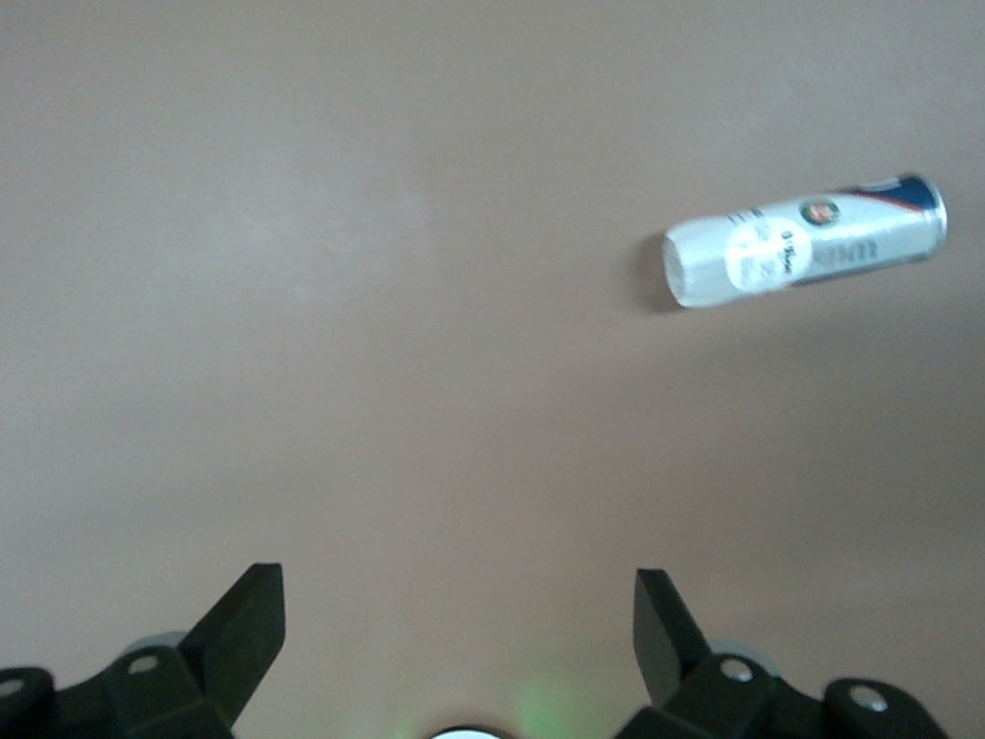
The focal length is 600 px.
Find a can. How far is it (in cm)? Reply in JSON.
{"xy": [736, 254], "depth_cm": 48.8}
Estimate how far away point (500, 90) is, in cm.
52.9
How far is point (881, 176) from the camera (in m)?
0.537
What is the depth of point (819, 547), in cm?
62.1
